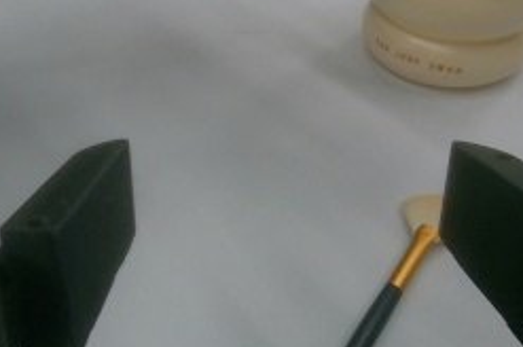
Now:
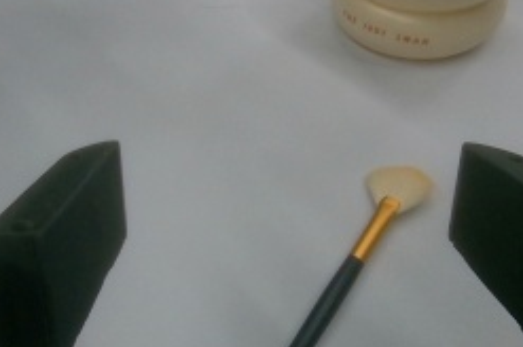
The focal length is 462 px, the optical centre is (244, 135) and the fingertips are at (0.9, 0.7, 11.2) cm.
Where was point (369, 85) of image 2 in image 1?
[402, 113]
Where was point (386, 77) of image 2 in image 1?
[419, 105]
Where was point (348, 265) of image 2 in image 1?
[387, 293]
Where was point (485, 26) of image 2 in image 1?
[519, 56]
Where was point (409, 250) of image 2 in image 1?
[447, 280]
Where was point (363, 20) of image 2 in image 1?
[396, 48]
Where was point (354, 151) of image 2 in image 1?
[388, 178]
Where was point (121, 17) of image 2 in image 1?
[154, 40]
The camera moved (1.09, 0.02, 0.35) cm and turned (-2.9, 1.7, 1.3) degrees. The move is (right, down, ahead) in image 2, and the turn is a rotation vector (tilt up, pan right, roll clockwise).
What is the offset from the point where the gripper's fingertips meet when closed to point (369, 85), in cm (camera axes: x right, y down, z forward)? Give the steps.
Match in image 1: (402, 113)
Lens distortion: small
Without the rotation = (402, 113) rotated by (2.9, -1.7, -1.3) degrees = (387, 86)
Disparity in x = 387 - 369 = 18 px
Pixels from centre = 387 - 244 = 143 px
Depth = (focal length × move right - pixels from centre × move ahead) / disparity = (462 × 1.09 - 143 × 0.35) / 18 = (503.58 - 50.05) / 18 = 453.53 / 18 = 25.2 cm
Right of the camera = (x - centre x) × depth / focal length = (369 - 244) × 25.2 / 462 = 6.8 cm
Down from the camera = (y - centre y) × depth / focal length = (85 - 135) × 25.2 / 462 = -2.7 cm
From the fingertips = (right, down, depth) - fingertips = (6.8, -2.7, 25.2) - (0.9, 0.7, 11.2) = (5.9, -3.4, 14.0) cm
Is that point where the fingertips would close? no
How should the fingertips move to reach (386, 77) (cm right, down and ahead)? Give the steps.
Match in image 1: (419, 105)
Lens distortion: small
Without the rotation = (419, 105) rotated by (2.9, -1.7, -1.3) degrees = (403, 78)
Disparity in x = 403 - 386 = 17 px
Pixels from centre = 403 - 244 = 159 px
Depth = (focal length × move right - pixels from centre × move ahead) / disparity = (462 × 1.09 - 159 × 0.35) / 17 = (503.58 - 55.65) / 17 = 447.93 / 17 = 26.3 cm
Right of the camera = (x - centre x) × depth / focal length = (386 - 244) × 26.3 / 462 = 8.1 cm
Down from the camera = (y - centre y) × depth / focal length = (77 - 135) × 26.3 / 462 = -3.3 cm
From the fingertips = (right, down, depth) - fingertips = (8.1, -3.3, 26.3) - (0.9, 0.7, 11.2) = (7.2, -4.0, 15.1) cm
Is that point where the fingertips would close? no
